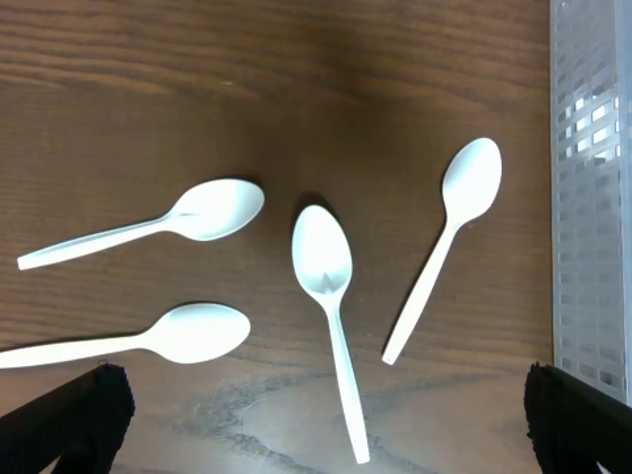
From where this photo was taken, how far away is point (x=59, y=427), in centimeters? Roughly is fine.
7

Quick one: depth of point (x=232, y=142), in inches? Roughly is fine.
12

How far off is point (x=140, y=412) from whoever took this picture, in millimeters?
274

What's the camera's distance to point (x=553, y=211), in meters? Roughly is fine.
0.29

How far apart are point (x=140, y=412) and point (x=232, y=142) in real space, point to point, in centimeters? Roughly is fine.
19

